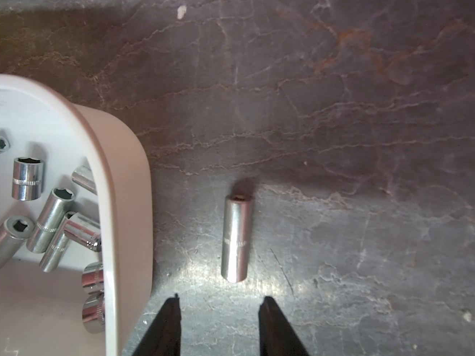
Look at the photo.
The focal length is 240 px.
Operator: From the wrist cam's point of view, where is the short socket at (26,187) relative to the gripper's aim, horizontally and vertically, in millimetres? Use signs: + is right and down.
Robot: (-137, -4)
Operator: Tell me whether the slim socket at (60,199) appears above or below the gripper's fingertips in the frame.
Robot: above
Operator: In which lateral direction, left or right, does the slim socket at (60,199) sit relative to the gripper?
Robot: left
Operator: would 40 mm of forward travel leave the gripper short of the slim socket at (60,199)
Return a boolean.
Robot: true
